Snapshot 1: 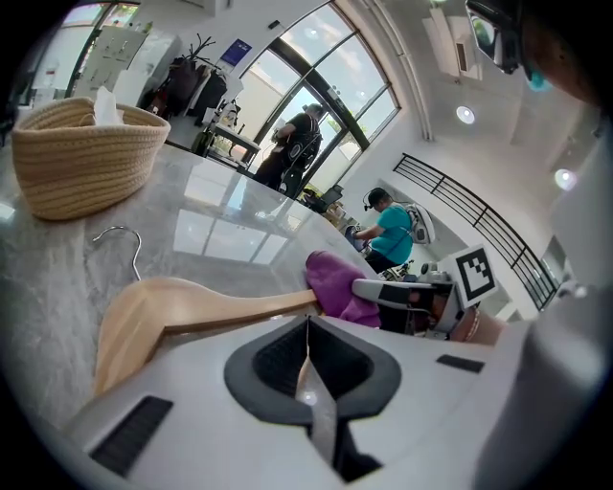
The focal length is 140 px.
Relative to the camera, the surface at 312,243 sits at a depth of 400mm.
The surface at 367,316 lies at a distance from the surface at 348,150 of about 4513mm.
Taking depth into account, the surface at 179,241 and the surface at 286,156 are 1560mm apart.
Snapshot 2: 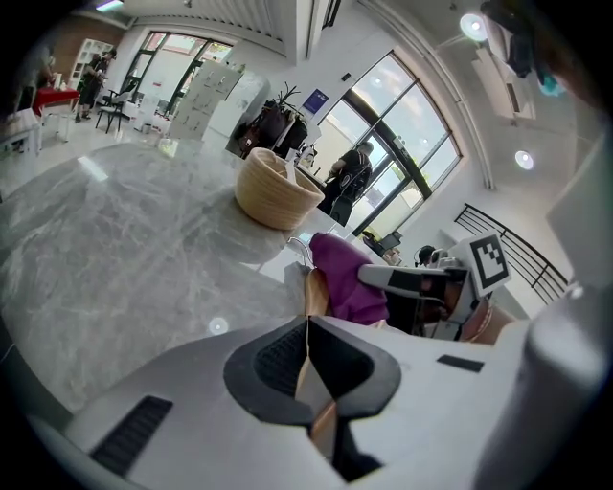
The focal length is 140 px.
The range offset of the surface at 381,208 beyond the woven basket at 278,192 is 3380mm.
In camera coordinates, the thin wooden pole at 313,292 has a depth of 189mm.
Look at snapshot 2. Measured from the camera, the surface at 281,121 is 1759mm away.
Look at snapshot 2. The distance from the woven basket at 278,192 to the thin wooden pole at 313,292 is 152mm.
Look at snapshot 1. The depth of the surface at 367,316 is 180mm.
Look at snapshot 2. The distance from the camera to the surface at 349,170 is 1483mm.
